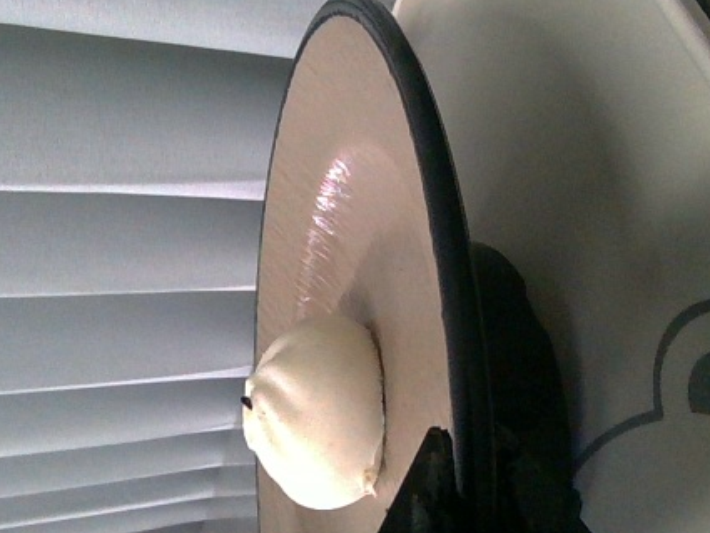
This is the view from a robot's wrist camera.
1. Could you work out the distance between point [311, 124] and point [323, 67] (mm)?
26 millimeters.
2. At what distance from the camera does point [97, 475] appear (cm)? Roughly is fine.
81 centimeters.
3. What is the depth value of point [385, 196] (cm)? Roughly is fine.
17 centimeters.
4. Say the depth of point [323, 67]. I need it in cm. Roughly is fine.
17 centimeters.
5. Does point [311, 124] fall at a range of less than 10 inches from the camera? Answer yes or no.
Yes.
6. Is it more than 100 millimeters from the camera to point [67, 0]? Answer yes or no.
Yes.
